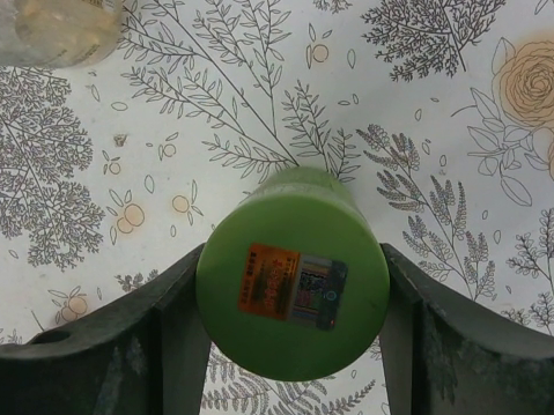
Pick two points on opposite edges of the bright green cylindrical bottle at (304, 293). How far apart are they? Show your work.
Physical size ≈ 4.9 cm
Edges: (233, 212), (358, 355)
Size in pixels = √((358 − 233)² + (355 − 212)²) = 190 px
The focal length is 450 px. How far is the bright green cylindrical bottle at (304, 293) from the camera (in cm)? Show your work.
Depth = focal length × physical size / size in pixels = 450 × 4.9 / 190 = 11.6 cm
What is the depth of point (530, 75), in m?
0.20
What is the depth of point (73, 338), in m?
0.07
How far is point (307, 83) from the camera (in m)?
0.21
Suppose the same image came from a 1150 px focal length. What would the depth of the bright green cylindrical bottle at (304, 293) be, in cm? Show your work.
Depth = focal length × physical size / size in pixels = 1150 × 4.9 / 190 = 29.7 cm
